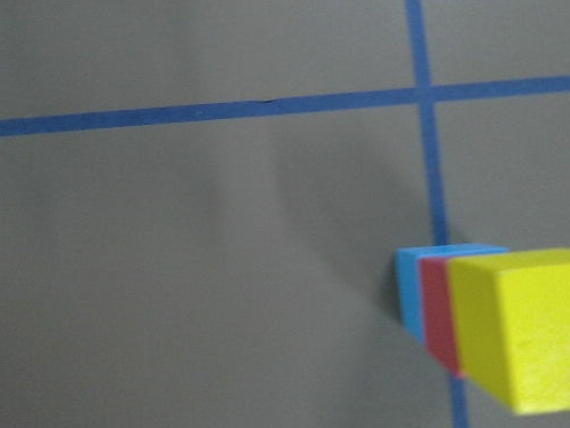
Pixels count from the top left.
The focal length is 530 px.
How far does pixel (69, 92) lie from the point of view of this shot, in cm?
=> Around 31.8 cm.
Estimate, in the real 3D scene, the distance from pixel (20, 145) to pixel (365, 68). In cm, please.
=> Around 21.3 cm.
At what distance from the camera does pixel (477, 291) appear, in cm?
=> Around 19.9 cm.
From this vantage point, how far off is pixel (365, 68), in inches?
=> Around 12.6 in.
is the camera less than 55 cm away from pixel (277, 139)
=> Yes.
